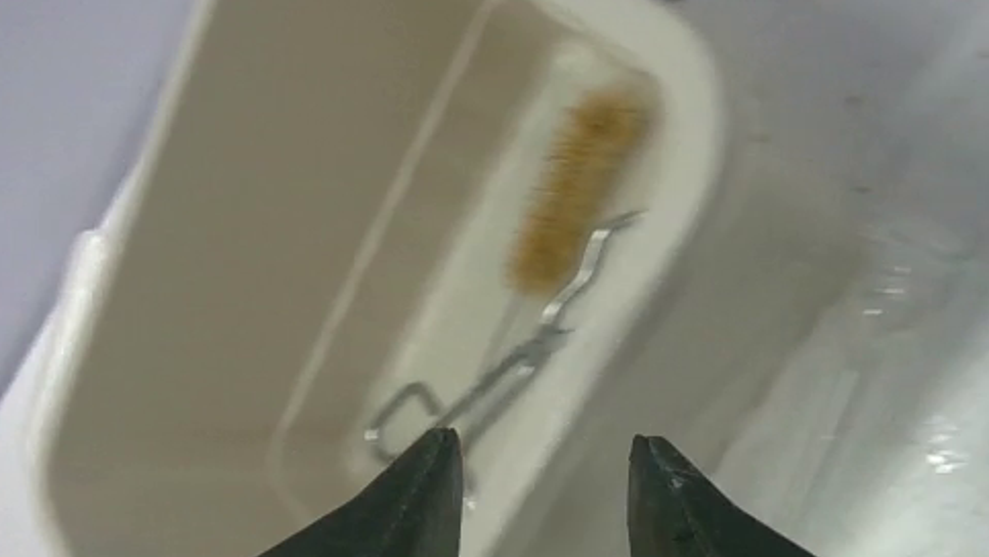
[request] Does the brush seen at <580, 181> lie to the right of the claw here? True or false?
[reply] true
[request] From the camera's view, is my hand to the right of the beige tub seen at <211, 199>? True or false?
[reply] true
